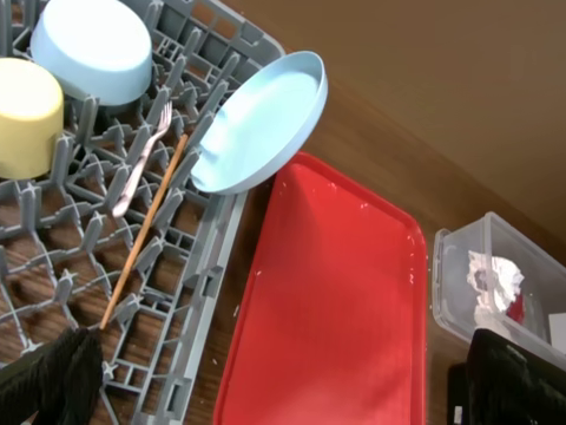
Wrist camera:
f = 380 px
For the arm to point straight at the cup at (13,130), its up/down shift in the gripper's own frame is 2 millimetres up.
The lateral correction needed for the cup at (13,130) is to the left.
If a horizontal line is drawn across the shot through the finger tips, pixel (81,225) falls above it.
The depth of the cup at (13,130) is 289 millimetres.
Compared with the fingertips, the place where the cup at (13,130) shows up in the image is higher.
